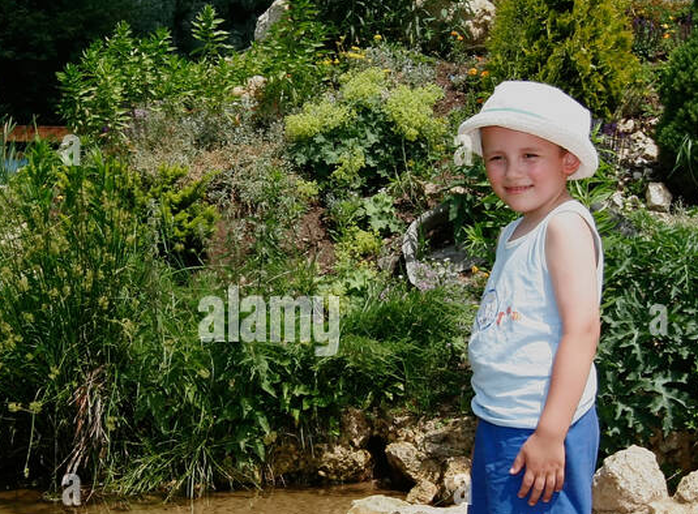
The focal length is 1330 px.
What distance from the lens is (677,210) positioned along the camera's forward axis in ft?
29.1

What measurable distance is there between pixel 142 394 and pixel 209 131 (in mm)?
3419

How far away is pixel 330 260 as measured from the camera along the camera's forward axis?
8.72m

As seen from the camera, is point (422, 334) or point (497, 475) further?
point (422, 334)

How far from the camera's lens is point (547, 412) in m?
3.27

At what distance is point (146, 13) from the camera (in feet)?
69.7

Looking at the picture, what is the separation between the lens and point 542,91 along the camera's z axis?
138 inches

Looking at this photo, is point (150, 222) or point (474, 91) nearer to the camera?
point (150, 222)

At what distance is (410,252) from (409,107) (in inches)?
50.4

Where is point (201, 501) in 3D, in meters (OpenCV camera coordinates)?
(-0.73, 1.22, 6.50)

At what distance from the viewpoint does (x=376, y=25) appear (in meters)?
11.6

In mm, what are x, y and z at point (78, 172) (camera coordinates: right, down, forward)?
(-1456, -452, 7140)

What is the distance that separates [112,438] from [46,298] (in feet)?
2.62

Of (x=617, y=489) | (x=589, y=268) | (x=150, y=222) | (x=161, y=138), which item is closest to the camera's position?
(x=589, y=268)

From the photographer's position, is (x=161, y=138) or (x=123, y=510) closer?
(x=123, y=510)

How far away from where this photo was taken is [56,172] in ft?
24.6

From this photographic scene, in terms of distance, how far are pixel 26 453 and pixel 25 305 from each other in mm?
784

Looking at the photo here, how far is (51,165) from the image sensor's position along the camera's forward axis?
25.3ft

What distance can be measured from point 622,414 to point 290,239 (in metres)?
2.70

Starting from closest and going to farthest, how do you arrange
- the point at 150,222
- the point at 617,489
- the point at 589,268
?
the point at 589,268 < the point at 617,489 < the point at 150,222

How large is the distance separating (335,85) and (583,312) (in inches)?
285

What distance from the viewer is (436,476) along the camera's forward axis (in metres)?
6.73

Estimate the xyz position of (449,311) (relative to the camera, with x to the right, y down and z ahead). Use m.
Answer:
(0.53, 0.29, 7.11)
